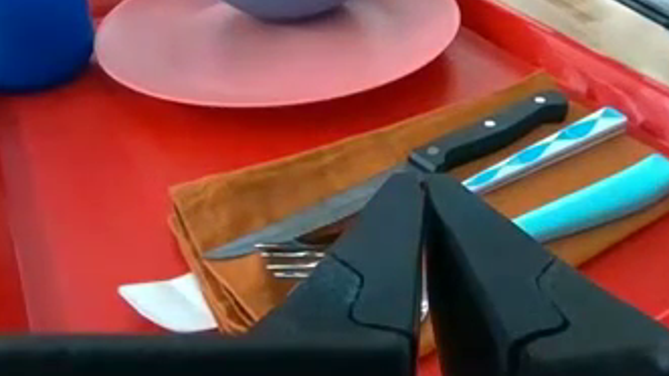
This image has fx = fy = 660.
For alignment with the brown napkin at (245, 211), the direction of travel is left.
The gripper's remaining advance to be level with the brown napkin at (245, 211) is 16.4 centimeters.
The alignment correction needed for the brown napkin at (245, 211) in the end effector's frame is 6.7 centimeters to the left and 9.5 centimeters down.
